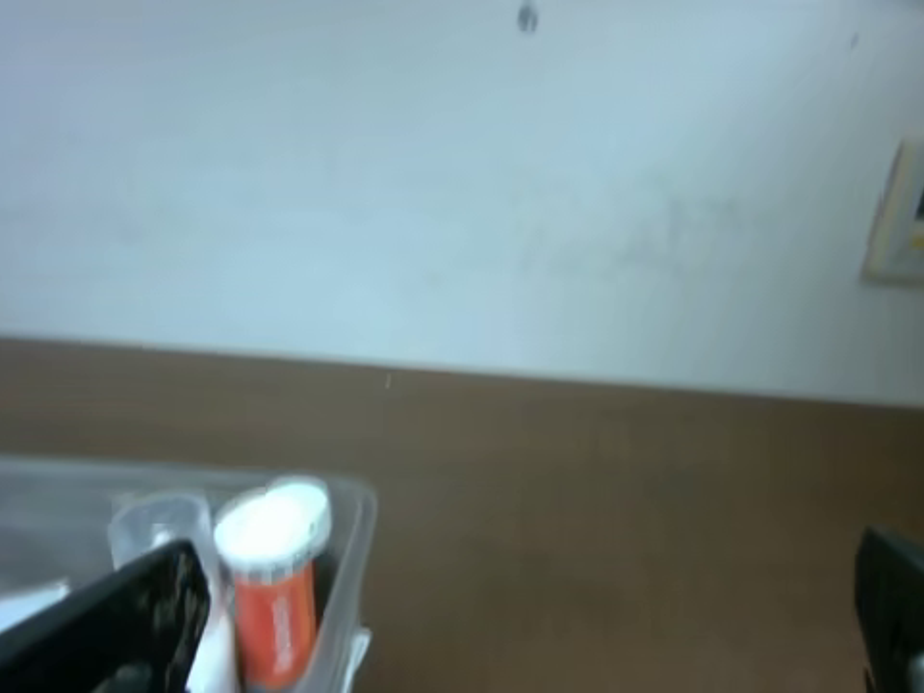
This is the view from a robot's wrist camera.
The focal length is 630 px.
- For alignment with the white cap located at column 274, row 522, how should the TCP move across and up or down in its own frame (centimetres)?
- 8.3 cm left / 7.8 cm down
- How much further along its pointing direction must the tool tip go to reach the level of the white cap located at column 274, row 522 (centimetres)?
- around 10.2 cm
